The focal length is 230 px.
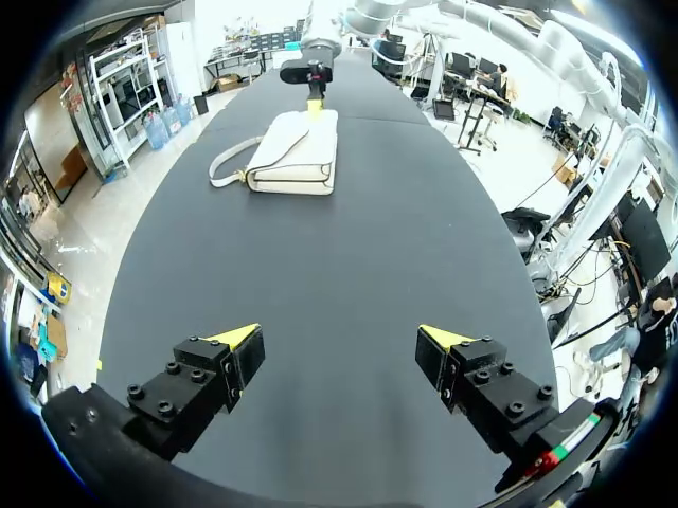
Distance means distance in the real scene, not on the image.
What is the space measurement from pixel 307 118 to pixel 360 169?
156 mm

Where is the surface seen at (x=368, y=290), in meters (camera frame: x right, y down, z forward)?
(0.034, 0.044, 0.256)

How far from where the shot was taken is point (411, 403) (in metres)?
0.18

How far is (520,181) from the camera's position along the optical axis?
1758mm

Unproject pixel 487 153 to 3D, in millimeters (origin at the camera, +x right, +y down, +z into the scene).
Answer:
(1704, -1124, 1971)

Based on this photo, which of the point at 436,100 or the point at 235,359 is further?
the point at 436,100

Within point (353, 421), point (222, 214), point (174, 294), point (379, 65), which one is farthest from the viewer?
point (379, 65)

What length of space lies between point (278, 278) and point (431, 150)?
433mm

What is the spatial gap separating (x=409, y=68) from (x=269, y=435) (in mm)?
5398

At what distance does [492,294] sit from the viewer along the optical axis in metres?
0.25

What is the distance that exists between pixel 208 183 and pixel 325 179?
240 mm

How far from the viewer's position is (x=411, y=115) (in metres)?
0.57

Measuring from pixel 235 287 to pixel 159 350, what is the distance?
141 millimetres

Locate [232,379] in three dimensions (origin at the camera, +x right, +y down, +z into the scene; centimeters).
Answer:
(-4.1, 4.9, 7.0)

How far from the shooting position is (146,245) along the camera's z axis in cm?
28.3

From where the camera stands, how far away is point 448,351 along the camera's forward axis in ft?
0.27

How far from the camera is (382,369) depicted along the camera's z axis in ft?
0.67

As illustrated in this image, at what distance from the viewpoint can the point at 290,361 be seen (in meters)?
0.21

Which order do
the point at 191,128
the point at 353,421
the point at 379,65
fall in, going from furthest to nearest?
the point at 379,65, the point at 191,128, the point at 353,421

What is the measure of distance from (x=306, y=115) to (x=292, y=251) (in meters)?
0.30

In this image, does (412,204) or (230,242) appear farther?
(412,204)

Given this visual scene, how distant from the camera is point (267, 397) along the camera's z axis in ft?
0.60

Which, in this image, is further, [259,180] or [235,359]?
[259,180]
